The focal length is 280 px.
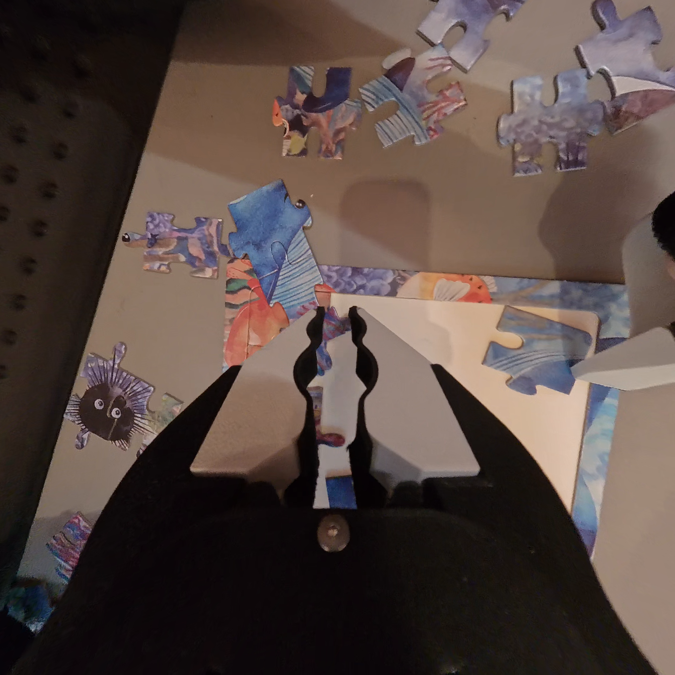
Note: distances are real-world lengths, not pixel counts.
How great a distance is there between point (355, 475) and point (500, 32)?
0.246 m

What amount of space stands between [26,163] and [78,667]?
0.224 metres

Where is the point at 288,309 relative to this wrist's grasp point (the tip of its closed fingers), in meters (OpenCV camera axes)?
(-0.029, -0.002, 0.012)

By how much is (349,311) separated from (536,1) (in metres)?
0.179

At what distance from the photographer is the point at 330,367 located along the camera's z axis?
0.164 metres

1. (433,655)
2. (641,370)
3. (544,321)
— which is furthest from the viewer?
(544,321)

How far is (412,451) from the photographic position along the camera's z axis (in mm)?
68

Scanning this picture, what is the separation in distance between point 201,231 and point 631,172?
22.8 cm

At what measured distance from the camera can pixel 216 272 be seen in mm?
167

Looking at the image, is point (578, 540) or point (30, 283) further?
point (30, 283)

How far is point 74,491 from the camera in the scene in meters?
0.186

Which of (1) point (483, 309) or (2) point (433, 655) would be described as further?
(1) point (483, 309)

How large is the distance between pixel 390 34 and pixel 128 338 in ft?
0.741

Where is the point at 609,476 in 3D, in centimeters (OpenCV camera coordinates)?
(14.5, 7.4, 15.1)

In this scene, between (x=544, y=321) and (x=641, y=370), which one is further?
(x=544, y=321)

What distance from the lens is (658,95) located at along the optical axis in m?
0.137

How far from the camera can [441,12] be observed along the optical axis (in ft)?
0.471

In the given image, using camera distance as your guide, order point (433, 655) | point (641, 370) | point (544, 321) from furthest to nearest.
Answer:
point (544, 321) > point (641, 370) > point (433, 655)

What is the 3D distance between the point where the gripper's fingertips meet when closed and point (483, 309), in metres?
0.078

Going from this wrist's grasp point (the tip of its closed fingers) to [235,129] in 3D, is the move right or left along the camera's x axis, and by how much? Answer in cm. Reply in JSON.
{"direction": "left", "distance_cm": 5.8}

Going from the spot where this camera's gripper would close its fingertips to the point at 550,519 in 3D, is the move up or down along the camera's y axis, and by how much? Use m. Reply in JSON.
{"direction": "down", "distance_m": 0.050}

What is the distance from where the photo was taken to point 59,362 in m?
0.172

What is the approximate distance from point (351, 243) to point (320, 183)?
0.123 ft

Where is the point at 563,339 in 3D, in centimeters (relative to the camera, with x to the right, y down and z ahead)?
(11.9, 0.1, 14.9)

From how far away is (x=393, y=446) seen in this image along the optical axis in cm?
6.9

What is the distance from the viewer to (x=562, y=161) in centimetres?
14.3

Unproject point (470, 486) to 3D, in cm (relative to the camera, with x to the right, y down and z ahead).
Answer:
(2.8, 3.2, 6.1)
